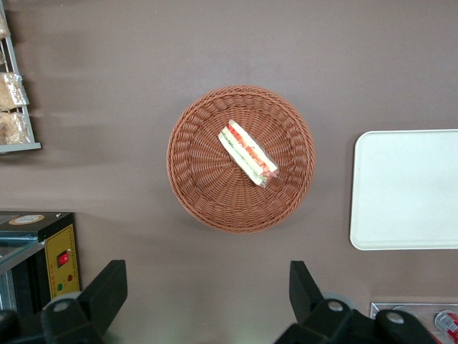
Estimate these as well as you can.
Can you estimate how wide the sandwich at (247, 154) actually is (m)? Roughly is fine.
0.05 m
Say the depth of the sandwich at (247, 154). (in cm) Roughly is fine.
50 cm
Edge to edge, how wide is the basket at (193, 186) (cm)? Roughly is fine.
29 cm
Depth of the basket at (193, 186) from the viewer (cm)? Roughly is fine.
60 cm
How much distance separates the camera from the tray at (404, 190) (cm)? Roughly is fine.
60 cm
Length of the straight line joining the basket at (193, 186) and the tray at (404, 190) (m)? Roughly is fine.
0.46 m
